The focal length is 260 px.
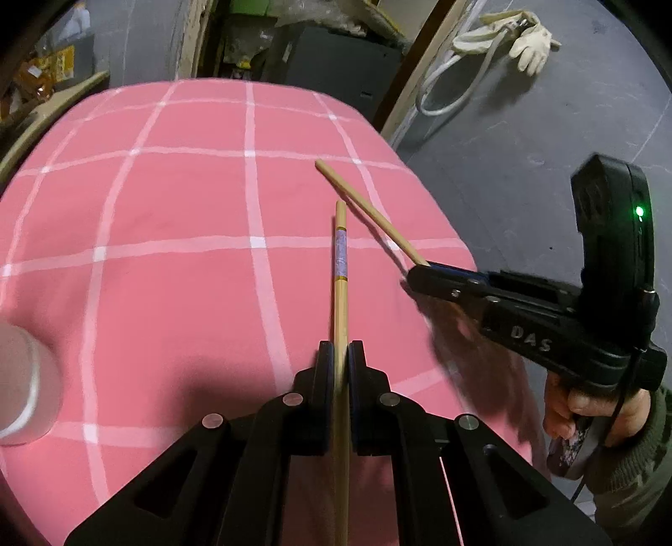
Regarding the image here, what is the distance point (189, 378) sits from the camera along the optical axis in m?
0.102

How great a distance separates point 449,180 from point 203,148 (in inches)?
31.01

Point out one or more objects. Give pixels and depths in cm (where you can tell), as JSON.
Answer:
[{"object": "grey floor", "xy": [525, 138], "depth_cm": 47.2}, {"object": "pink checked tablecloth", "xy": [177, 201], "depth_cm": 14.6}, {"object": "translucent white cup", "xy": [21, 386]}, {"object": "blue patterned band", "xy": [340, 256]}]

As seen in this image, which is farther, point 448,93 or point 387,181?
point 448,93

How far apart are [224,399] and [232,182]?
0.495ft

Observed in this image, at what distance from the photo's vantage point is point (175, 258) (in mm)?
129

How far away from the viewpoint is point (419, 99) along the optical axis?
0.595m

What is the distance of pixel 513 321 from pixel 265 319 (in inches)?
4.93

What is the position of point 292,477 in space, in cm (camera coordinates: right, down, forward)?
(-2.1, 9.1, 9.5)

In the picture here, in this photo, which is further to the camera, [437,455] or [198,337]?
[198,337]

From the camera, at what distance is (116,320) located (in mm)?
99

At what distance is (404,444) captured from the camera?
0.057m

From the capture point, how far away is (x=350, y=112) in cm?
33.1

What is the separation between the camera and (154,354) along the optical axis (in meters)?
0.101

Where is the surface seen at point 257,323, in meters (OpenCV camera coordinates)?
(-0.042, 0.021, 0.131)

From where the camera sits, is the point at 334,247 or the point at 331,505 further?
the point at 334,247

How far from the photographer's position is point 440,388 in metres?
0.144
